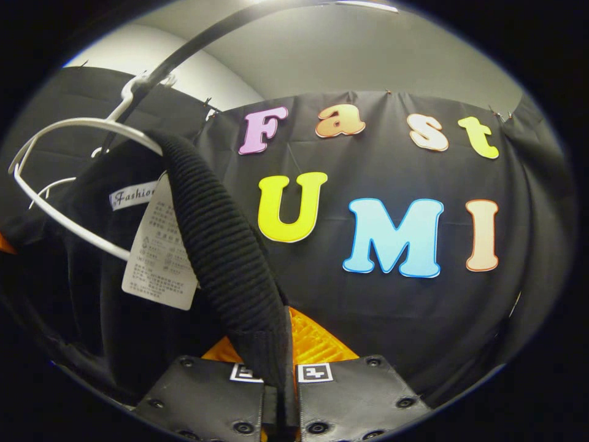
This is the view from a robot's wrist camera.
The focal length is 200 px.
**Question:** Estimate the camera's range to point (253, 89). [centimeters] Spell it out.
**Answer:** two hundred nineteen centimetres

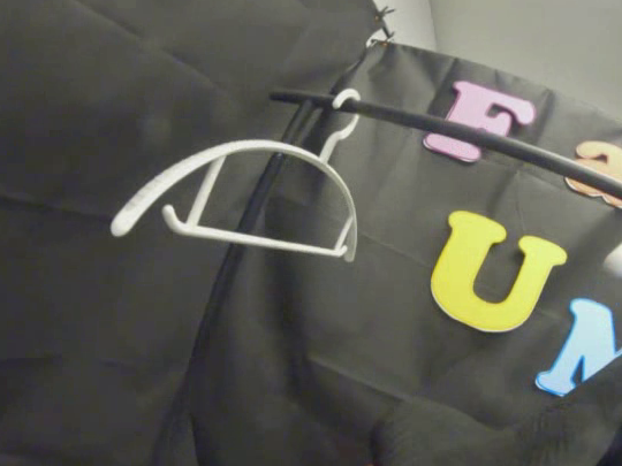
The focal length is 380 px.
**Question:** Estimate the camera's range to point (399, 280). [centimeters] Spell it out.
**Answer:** ninety-three centimetres

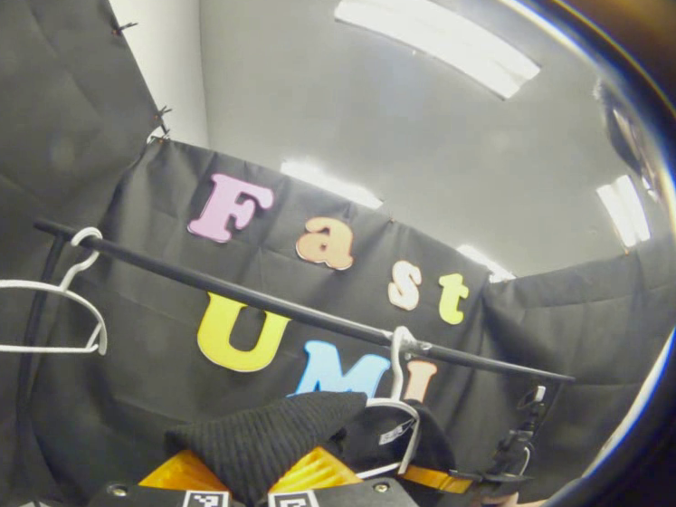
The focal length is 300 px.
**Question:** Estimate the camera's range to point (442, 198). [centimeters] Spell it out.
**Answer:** two hundred eighty-eight centimetres

